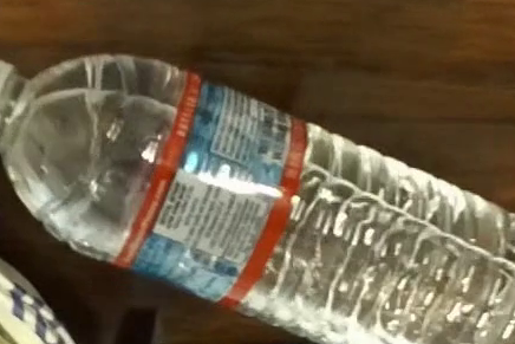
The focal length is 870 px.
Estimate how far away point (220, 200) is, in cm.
22.2
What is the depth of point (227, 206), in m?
0.222
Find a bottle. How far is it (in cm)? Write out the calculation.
Pixel: (241, 203)
Edge pixels: (221, 303), (292, 118)
Size in the image = sqrt((292 - 221)**2 + (303 - 118)**2) = 198 px
Physical size ~ 5.3 cm
Distance from the camera = focal length * physical size / size in the image = 870 * 5.3 / 198 = 23.3 cm
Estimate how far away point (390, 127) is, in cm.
29.1
